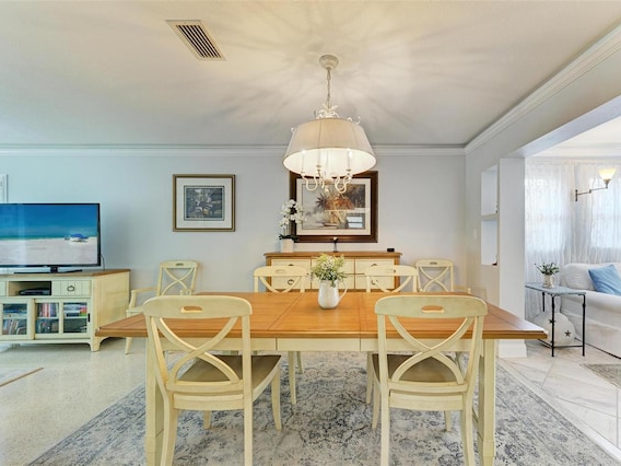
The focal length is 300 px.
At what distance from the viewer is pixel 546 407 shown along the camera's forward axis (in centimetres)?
210

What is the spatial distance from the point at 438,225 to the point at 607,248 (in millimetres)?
2144

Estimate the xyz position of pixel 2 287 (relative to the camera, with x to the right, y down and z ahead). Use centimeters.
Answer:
(-338, 59, 338)

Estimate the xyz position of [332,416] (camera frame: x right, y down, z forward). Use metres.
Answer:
(0.15, 1.24, 2.04)

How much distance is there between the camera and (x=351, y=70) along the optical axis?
212 cm

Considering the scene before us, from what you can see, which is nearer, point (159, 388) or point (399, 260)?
point (159, 388)

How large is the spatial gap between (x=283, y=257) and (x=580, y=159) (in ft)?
13.3

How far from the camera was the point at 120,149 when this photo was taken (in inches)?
159

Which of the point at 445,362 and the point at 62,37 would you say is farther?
the point at 62,37

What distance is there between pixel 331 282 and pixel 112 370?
2.45 meters

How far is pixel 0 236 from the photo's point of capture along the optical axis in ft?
11.9

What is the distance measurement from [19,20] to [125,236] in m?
2.80

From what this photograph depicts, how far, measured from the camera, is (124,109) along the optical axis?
9.55 feet

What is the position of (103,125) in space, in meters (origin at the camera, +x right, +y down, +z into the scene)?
(-2.24, -1.17, 3.31)

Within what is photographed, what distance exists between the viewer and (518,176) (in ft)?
9.92

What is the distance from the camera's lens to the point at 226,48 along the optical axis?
1.92m

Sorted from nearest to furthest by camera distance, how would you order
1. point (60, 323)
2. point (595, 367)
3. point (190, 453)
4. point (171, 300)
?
point (171, 300)
point (190, 453)
point (595, 367)
point (60, 323)

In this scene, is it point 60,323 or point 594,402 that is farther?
point 60,323

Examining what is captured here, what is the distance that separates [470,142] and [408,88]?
5.84ft

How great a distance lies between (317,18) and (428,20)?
601 millimetres

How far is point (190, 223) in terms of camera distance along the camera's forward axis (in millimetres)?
4053

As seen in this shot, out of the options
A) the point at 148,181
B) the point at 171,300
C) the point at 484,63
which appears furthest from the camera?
the point at 148,181

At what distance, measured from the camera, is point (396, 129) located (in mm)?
3313
